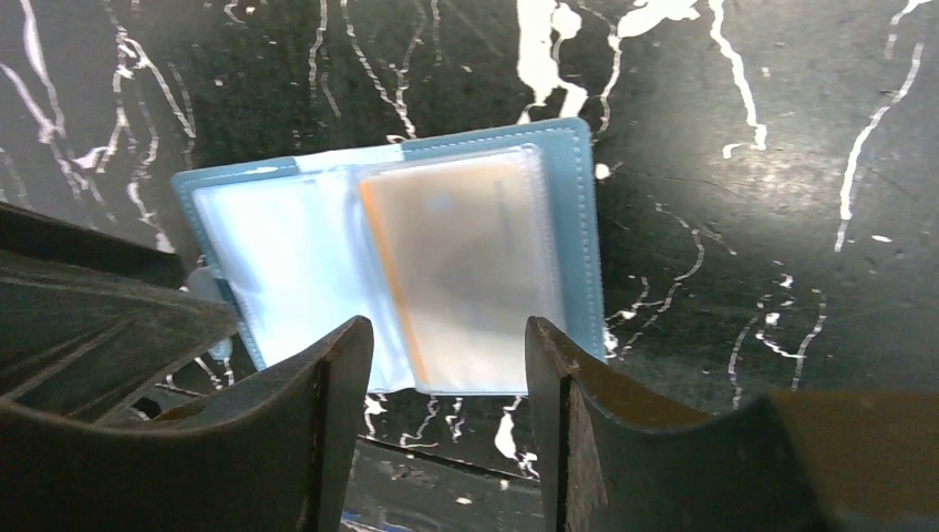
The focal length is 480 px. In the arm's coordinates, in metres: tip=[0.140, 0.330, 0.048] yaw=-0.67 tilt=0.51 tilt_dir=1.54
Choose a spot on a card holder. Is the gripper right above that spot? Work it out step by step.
Card holder: at (429, 233)
Where the gripper would land: (472, 285)
Gap right in the image ~ -0.015 m
Gap up in the image ~ 0.019 m
Image right, in the arm's axes = (cos(yaw), sin(yaw)) = (cos(-0.67), sin(-0.67)) = (0.784, -0.621)
Image up, in the arm's axes = (-sin(yaw), cos(yaw)) = (0.621, 0.784)
Move = gap right * image right + gap up * image up = -0.015 * (0.784, -0.621) + 0.019 * (0.621, 0.784) = (0.000, 0.024) m
Goal = tip + move = (0.140, 0.330) + (0.000, 0.024) = (0.140, 0.354) m
Distance to move = sqrt(0.000**2 + 0.024**2) = 0.024 m
Lined up (within 0.02 m)? 0.024 >= 0.02, so no
